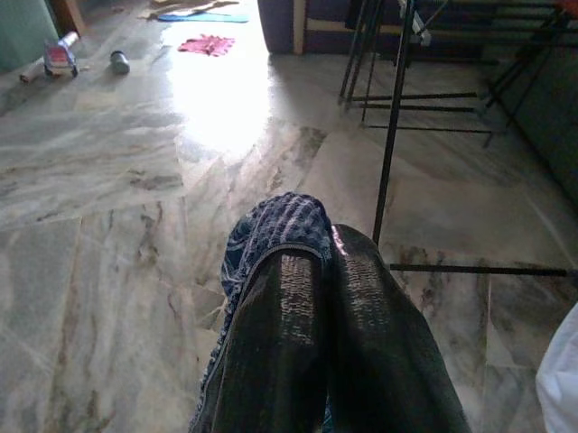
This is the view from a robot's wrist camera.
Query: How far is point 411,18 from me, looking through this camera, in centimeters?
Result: 63.7 centimeters
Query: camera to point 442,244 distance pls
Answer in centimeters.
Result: 92.0 centimeters
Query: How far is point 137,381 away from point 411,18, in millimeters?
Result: 835 millimeters
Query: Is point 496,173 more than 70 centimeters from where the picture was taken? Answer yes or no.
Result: yes
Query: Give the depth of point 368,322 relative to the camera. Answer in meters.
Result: 0.059 meters
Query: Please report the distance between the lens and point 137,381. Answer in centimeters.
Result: 70.0 centimeters
